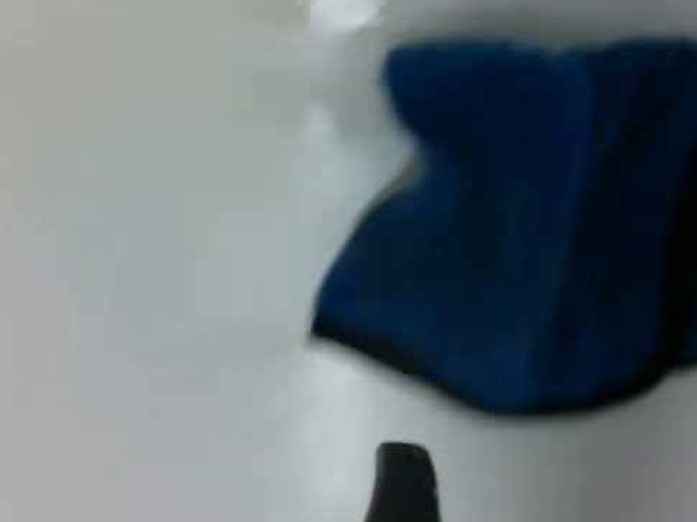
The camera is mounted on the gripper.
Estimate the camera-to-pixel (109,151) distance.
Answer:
23.8 cm
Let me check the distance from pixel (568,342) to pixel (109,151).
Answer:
14.2 cm
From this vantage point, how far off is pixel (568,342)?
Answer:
25.9 cm
